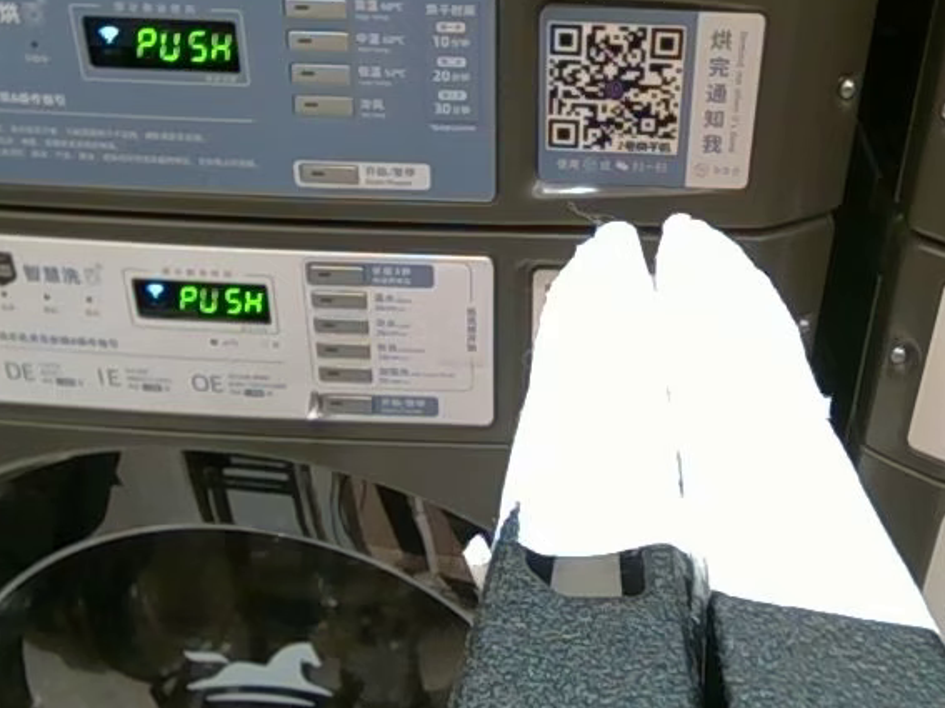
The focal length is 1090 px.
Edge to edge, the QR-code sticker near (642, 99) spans 0.099 metres.
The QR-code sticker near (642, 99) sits 0.496 metres from the camera.
